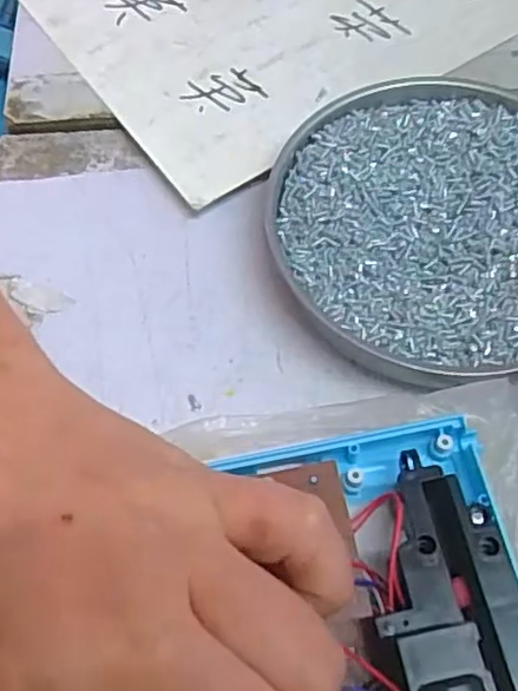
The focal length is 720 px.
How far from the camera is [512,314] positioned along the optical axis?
0.259 metres

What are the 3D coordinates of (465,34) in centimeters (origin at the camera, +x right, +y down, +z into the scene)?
(10.0, -15.0, 34.0)

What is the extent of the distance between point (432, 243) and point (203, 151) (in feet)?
0.347

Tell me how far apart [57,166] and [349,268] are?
141 mm

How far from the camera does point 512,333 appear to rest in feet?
0.835

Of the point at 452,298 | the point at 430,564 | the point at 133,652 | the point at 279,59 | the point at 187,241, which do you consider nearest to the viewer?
the point at 133,652

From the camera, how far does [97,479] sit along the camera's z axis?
0.161 m

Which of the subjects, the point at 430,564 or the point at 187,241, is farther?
the point at 187,241

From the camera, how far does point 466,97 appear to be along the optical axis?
0.303 m

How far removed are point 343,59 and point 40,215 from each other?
0.158 m

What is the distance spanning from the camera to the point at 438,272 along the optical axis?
0.278 metres

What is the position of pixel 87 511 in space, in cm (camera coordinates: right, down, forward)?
(-3.6, 3.5, 15.3)

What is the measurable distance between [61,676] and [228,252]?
194 mm

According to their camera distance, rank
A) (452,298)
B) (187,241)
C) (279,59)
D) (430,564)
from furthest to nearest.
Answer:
(279,59) → (187,241) → (452,298) → (430,564)

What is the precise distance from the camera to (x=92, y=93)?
1.086 feet

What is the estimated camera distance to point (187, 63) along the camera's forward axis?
13.16 inches

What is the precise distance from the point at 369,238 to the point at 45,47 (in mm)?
188

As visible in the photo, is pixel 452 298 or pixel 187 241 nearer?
pixel 452 298

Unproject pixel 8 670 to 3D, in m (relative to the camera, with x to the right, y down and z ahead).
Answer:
(-0.045, 0.059, 0.134)

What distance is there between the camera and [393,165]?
29.3cm

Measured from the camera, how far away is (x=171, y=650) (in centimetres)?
13.9

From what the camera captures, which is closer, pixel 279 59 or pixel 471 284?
pixel 471 284

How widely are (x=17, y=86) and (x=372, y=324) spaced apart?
0.666 feet
